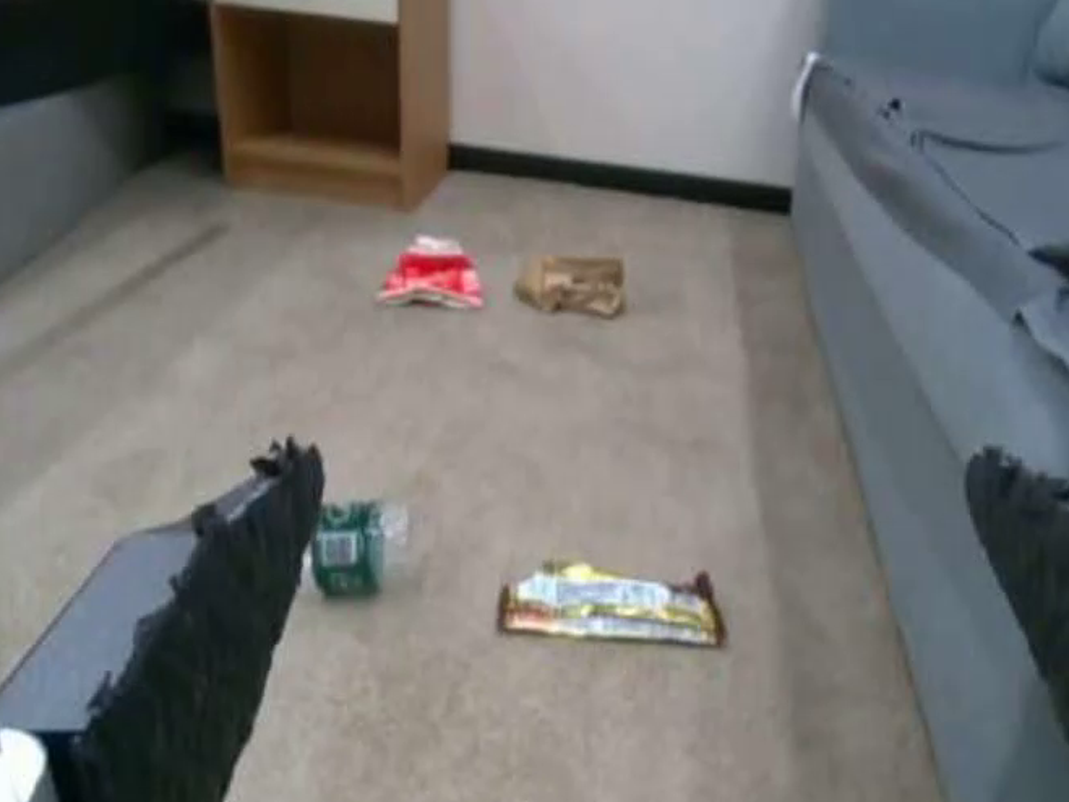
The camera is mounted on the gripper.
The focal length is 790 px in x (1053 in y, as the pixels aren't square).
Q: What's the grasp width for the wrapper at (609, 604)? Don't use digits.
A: Sixty-two millimetres.
